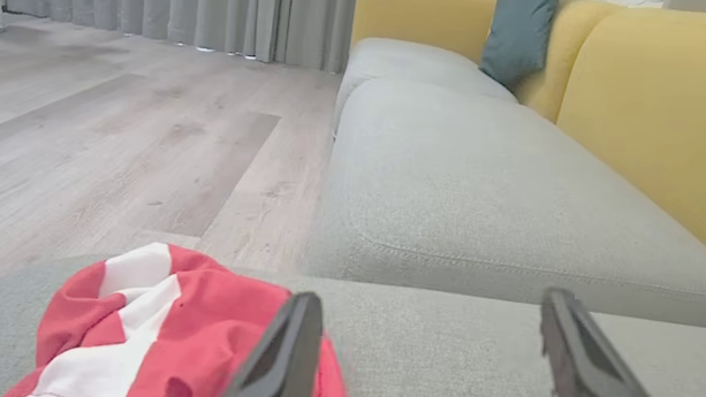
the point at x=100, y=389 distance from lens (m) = 0.24
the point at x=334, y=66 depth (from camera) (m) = 3.69
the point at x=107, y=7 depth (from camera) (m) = 3.64
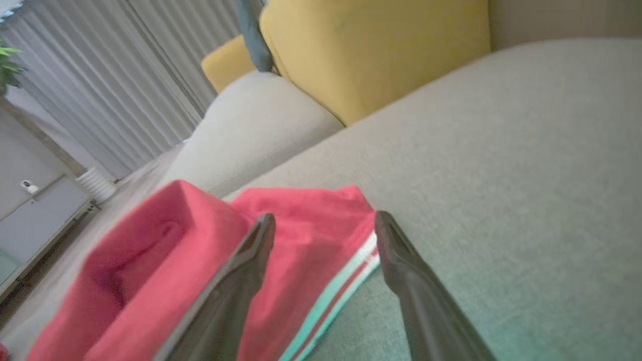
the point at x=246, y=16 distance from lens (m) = 1.44
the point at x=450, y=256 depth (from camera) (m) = 0.14
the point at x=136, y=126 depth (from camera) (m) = 3.19
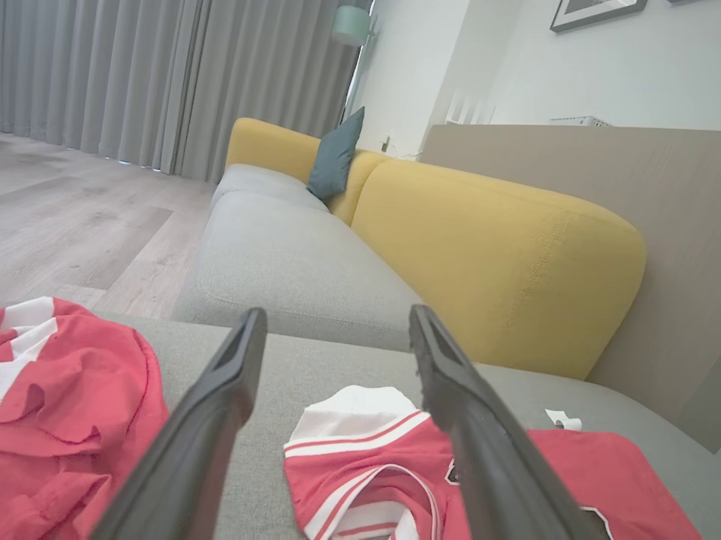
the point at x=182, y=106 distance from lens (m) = 3.19
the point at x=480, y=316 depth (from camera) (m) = 0.80
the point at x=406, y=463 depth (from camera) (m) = 0.29
